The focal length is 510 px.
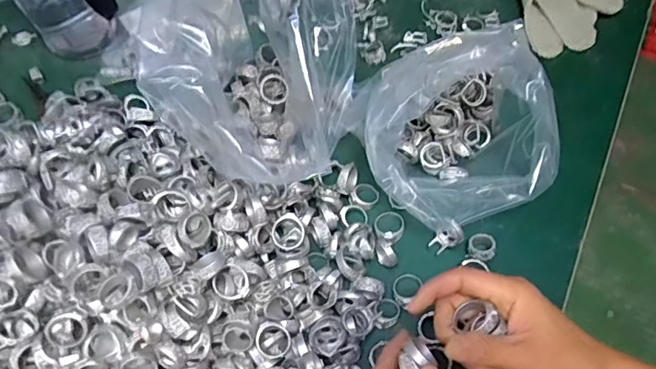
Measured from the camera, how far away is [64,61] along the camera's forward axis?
1.853 ft

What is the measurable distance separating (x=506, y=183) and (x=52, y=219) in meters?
0.340

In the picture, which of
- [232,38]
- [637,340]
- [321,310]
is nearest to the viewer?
[321,310]

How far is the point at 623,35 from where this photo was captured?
494 millimetres

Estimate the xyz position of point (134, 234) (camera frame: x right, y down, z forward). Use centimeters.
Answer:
(-13.6, 3.8, 39.0)

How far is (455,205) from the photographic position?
410mm

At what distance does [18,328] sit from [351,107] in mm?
306

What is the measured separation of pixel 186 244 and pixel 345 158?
0.166m

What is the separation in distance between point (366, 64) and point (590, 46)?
221mm

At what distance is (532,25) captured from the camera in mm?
513

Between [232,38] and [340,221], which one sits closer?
[340,221]

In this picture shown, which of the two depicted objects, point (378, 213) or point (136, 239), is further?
point (378, 213)

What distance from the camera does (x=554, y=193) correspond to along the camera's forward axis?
42.0 centimetres

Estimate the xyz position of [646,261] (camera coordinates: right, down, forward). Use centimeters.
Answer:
(71.2, 16.9, 105.3)

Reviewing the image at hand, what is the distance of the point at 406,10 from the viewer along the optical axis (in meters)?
0.549

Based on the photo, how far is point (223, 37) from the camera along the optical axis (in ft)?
1.764

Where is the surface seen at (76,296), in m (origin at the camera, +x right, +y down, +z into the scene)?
(-0.167, 0.077, 0.367)

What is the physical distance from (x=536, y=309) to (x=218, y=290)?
0.741 ft

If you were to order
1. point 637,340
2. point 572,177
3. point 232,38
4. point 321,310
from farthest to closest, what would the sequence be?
point 637,340 → point 232,38 → point 572,177 → point 321,310

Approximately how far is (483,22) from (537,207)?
217 mm

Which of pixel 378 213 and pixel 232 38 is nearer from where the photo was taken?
pixel 378 213

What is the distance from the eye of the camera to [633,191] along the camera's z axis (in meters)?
1.235

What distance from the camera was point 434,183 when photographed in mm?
431
